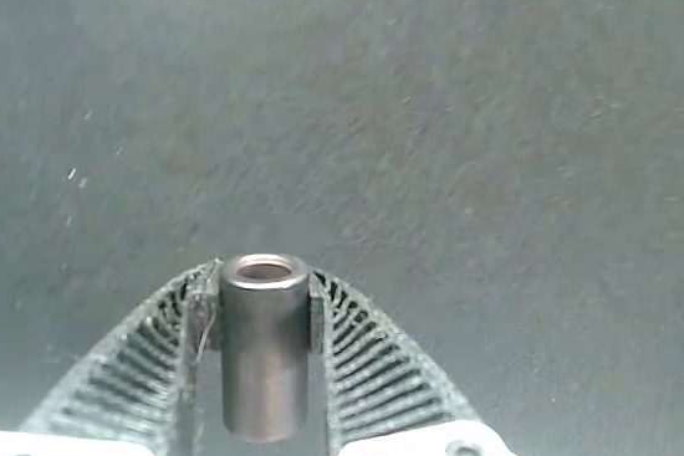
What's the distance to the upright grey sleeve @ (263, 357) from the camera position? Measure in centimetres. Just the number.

12.0

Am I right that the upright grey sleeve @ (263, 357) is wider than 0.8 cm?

yes

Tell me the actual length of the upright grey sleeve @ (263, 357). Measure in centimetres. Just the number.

4.1

